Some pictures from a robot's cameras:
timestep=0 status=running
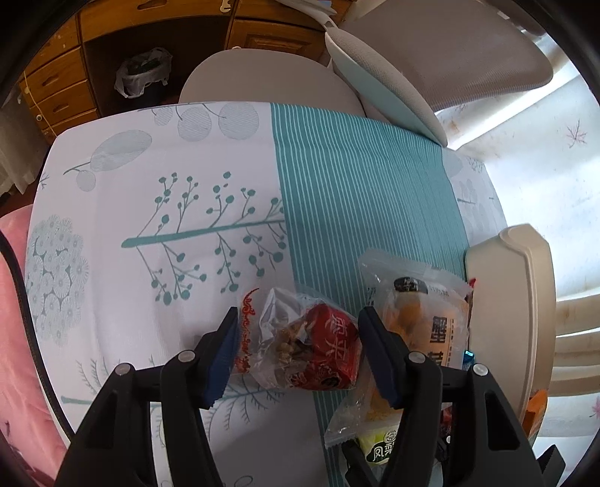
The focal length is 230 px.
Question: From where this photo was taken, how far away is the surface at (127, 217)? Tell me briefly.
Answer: 11.3cm.

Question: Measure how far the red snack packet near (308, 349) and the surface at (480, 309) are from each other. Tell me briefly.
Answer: I'd say 22.3cm.

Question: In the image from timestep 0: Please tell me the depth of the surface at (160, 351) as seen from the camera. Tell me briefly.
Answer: It's 10.4cm away.

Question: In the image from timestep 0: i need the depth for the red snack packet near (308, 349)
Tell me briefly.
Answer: The depth is 10.5cm.

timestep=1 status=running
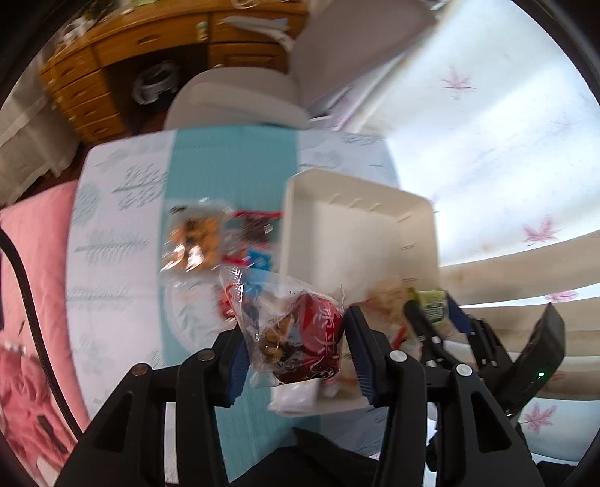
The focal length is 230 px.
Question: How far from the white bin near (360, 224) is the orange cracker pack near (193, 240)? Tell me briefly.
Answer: I'd say 27.5cm.

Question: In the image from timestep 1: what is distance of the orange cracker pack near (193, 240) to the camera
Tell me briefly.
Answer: About 28.8cm.

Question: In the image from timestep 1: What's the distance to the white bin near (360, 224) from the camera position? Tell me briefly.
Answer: It's about 39.8cm away.

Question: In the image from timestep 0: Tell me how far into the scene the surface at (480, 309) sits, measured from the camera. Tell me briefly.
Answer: I'd say 19.7cm.

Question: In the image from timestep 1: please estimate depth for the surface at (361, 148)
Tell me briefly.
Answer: Depth: 44.3cm.

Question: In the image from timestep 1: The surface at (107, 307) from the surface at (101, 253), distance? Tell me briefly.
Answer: I'd say 9.0cm.

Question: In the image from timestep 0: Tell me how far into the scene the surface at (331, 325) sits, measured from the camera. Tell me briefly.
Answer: Looks like 10.9cm.

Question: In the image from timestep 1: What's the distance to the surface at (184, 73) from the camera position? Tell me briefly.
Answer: Looks like 91.5cm.

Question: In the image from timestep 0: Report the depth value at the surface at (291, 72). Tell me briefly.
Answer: Roughly 48.0cm.

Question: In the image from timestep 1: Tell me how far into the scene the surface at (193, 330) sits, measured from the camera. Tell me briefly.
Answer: The camera is 30.0cm from the surface at (193, 330).

